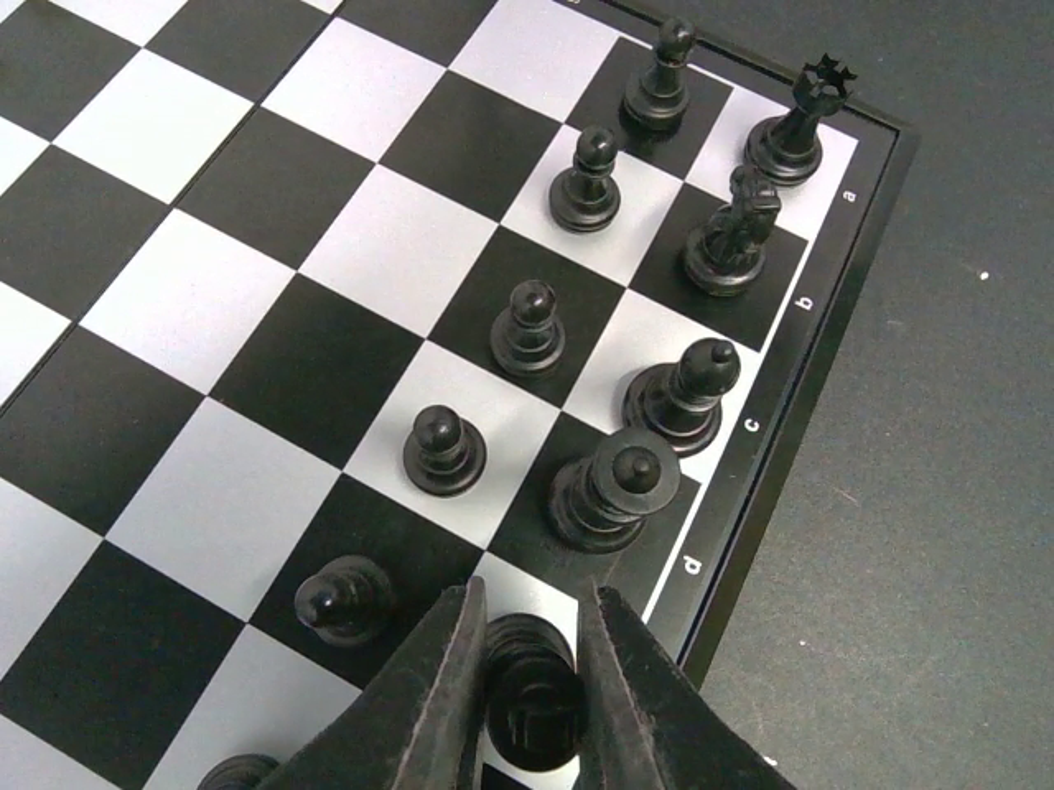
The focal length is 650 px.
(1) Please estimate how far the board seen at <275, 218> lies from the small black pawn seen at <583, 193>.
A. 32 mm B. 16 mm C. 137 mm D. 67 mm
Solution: D
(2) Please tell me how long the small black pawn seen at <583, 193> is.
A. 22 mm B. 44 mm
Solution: A
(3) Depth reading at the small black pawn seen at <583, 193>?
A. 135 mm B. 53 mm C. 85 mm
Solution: A
